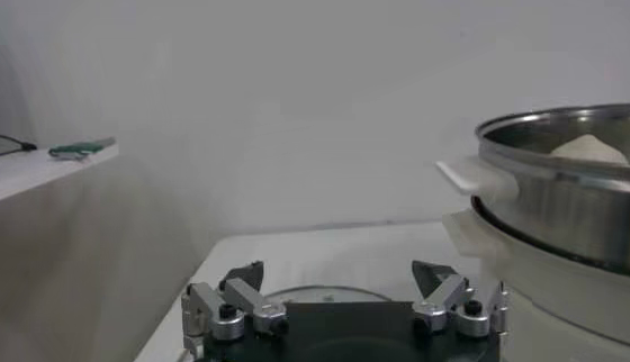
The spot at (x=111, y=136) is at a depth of 68.8 centimetres.
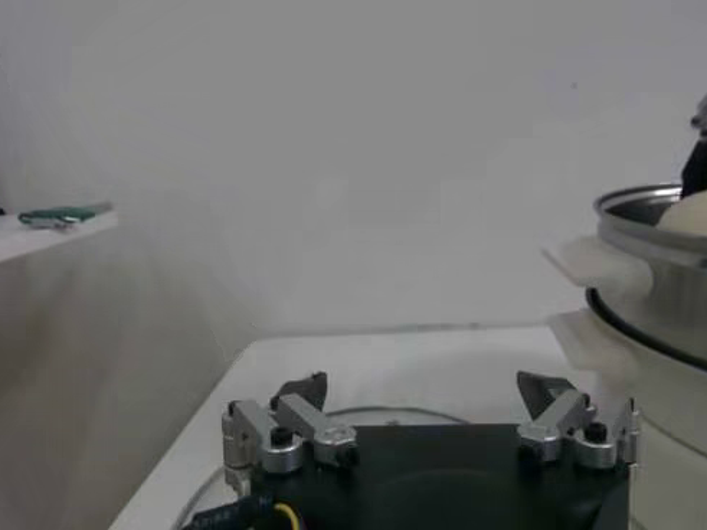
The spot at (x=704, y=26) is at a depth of 53.3 centimetres.
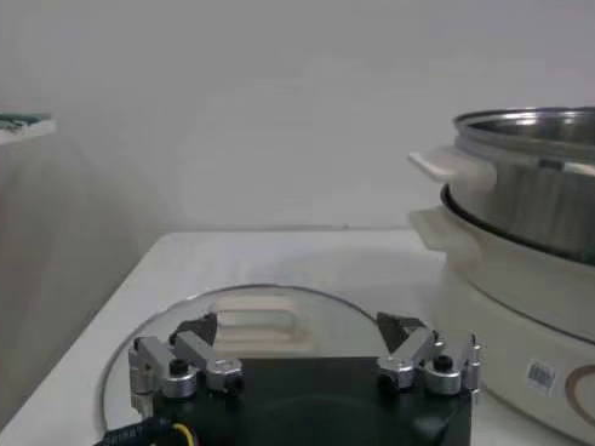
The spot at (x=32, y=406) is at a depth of 33.8 centimetres.
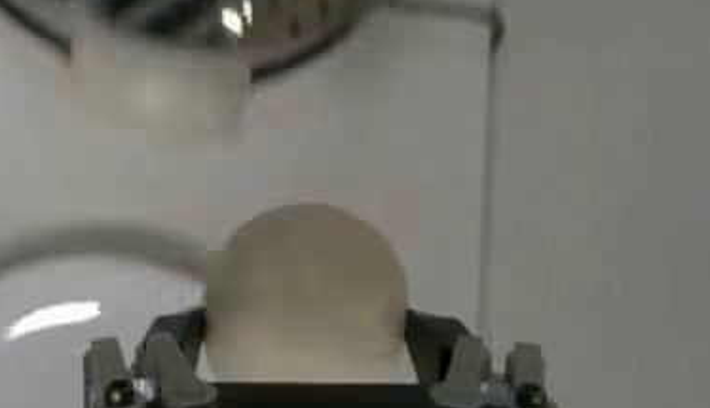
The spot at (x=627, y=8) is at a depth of 47.7 centimetres.
